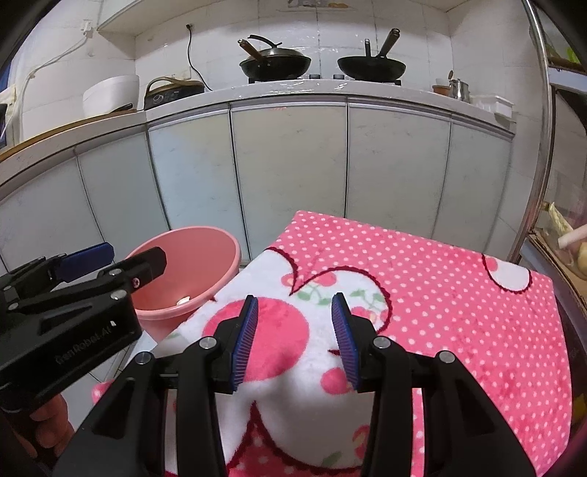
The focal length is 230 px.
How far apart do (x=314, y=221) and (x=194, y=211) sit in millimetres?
682

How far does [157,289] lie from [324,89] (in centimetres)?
71.3

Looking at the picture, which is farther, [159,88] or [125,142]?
[159,88]

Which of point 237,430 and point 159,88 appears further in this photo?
point 159,88

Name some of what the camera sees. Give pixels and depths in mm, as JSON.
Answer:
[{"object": "blanket", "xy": [440, 294], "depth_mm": 242}]

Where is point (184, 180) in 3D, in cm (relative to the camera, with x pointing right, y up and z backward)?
(-44.4, 24.7, -81.0)

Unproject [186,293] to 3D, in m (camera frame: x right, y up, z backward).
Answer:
(-0.237, -0.112, -0.448)

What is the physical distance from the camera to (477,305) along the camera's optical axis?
0.214 meters

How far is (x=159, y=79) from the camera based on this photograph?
599 millimetres

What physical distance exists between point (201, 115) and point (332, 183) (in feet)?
1.761

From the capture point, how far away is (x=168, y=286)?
0.414 metres

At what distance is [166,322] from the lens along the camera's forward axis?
234 millimetres

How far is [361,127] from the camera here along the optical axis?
25.73 inches

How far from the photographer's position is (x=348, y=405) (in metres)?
0.149

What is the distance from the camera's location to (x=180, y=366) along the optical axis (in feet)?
0.202

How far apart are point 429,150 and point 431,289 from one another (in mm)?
640

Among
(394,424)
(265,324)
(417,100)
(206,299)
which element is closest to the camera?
(394,424)

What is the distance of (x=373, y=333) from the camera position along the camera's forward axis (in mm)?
86
